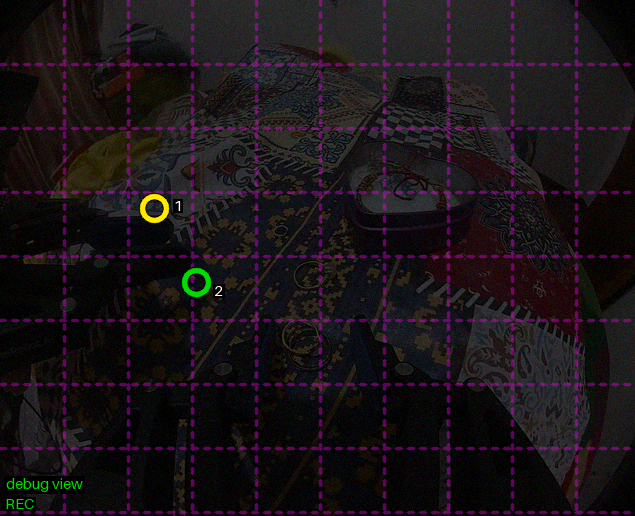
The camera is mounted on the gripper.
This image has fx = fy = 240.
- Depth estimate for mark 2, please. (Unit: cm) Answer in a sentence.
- The depth is 14.3 cm.
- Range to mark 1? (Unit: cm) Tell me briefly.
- Close to 17.5 cm.
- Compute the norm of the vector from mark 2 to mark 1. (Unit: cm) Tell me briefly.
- Close to 9.0 cm.
